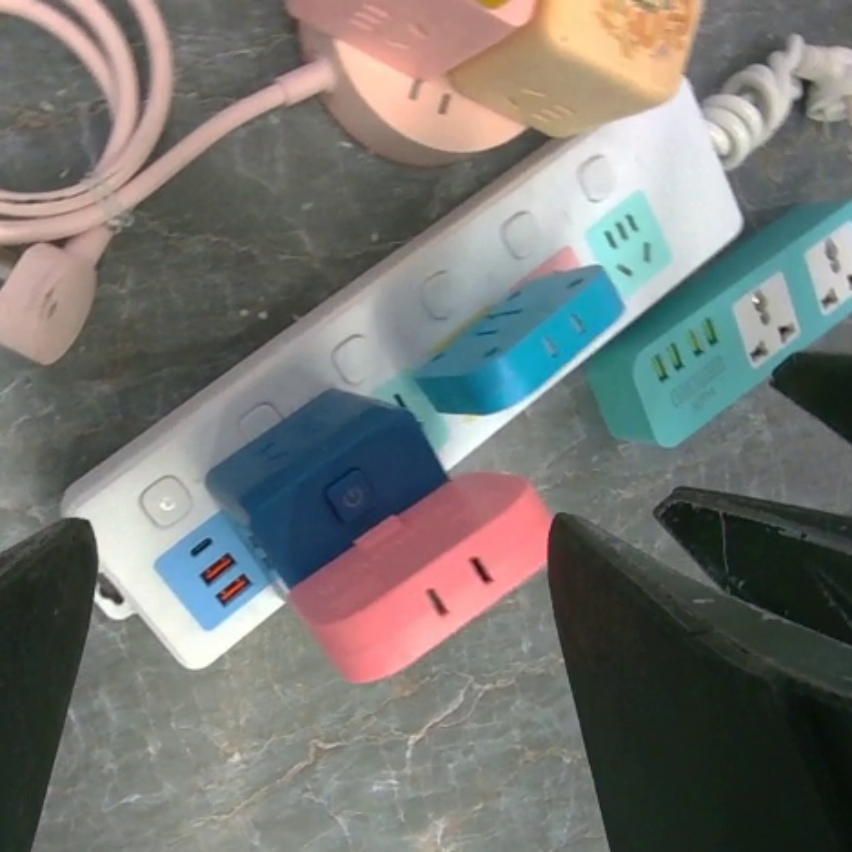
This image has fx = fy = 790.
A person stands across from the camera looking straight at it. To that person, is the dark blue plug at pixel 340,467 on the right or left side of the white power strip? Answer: right
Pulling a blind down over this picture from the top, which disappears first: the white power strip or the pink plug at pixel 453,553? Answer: the white power strip
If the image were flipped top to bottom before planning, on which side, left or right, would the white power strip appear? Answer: right
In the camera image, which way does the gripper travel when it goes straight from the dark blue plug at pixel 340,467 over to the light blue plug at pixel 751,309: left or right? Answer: right
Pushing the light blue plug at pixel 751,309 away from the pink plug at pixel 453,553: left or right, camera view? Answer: right
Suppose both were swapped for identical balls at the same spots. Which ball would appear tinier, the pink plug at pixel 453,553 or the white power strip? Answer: the white power strip
